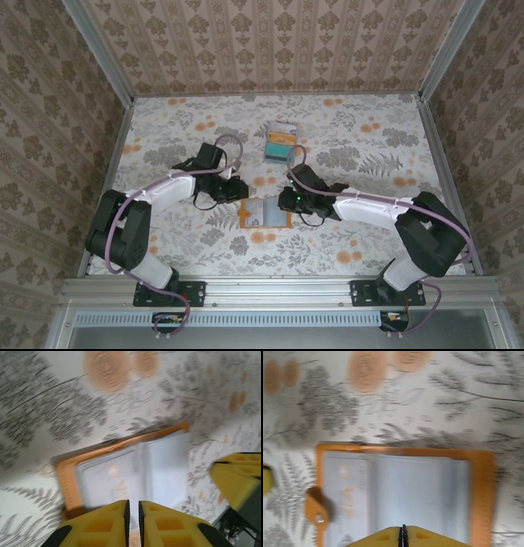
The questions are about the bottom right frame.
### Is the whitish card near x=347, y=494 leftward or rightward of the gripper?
Left.

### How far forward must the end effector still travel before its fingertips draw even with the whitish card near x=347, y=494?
76 millimeters.

